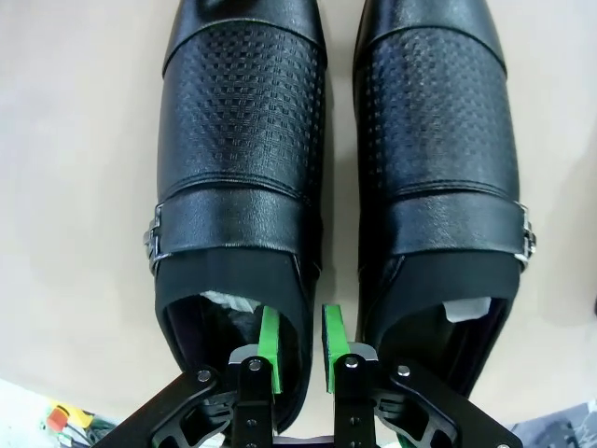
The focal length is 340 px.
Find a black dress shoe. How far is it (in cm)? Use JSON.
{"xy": [239, 141], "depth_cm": 12.5}
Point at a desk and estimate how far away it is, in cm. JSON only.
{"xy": [75, 187], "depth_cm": 20.5}
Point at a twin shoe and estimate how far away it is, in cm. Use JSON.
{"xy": [439, 141], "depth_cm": 12.3}
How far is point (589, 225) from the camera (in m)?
0.195
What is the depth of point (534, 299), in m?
0.221
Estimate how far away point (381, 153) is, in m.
0.138
